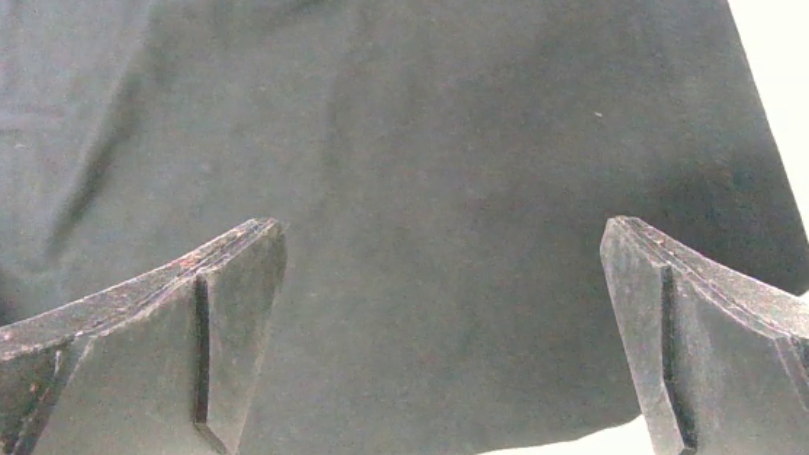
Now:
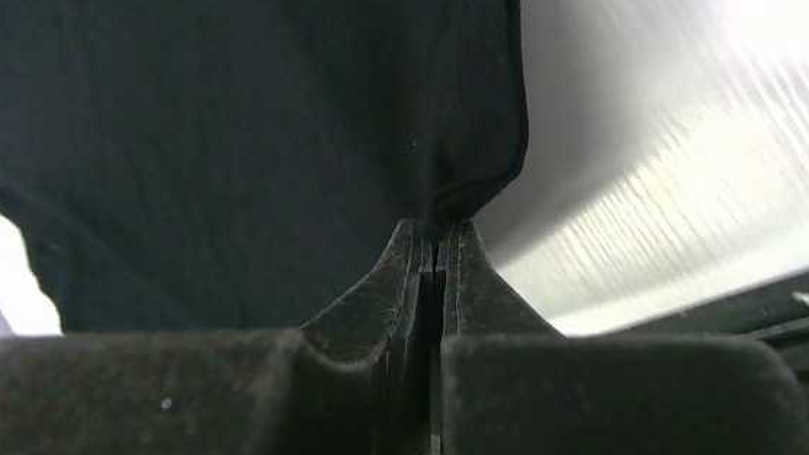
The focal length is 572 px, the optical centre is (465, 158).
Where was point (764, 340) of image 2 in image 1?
out of view
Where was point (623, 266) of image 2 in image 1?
out of view
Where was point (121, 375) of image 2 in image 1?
on the gripper
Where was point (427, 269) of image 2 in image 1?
on the gripper
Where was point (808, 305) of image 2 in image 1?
out of view
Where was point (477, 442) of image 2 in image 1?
on the gripper
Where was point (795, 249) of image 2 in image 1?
out of view
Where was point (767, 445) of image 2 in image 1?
on the gripper
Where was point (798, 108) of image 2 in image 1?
out of view
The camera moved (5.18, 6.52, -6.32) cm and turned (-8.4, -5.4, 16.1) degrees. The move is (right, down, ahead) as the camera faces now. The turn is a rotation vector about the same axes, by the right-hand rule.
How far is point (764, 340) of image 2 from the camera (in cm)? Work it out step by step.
Same point in image 1: out of view, so can't triangulate
Depth by eye: about 23.5 cm
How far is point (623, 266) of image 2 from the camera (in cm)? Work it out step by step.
Same point in image 1: out of view, so can't triangulate
Depth by eye: about 25.4 cm
